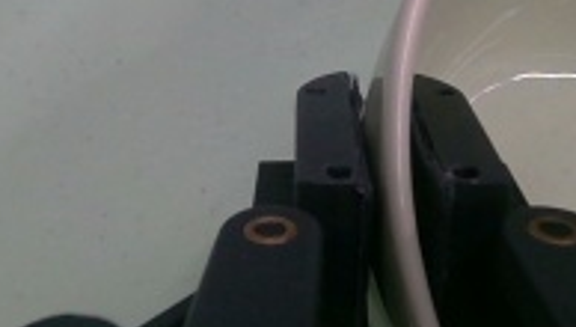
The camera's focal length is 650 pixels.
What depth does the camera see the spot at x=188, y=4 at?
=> 5.4 in
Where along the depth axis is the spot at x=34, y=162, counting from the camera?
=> 4.8 in
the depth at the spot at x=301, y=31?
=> 5.6 in
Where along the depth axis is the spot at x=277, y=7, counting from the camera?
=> 5.6 in
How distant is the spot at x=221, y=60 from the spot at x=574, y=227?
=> 3.4 in
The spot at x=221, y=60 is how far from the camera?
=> 5.4 in
